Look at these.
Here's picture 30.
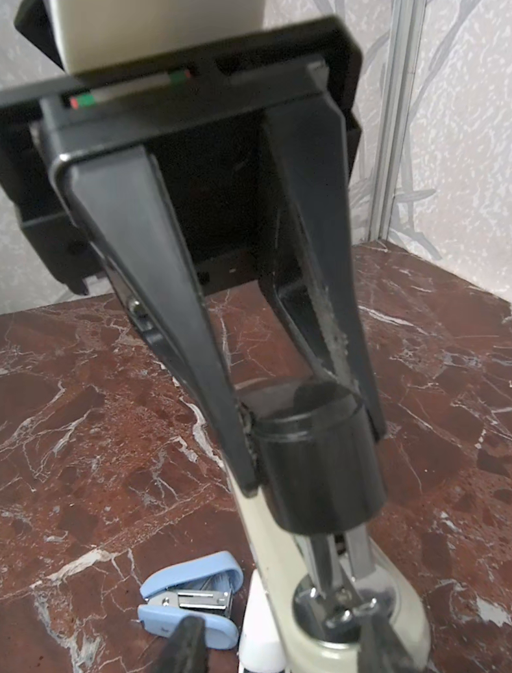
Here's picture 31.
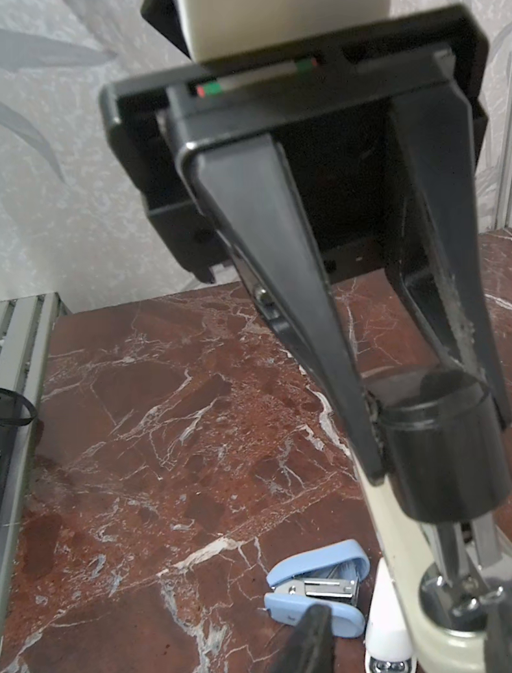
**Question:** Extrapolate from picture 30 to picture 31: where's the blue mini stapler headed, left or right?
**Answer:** right

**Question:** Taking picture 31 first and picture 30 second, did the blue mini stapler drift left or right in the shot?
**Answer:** left

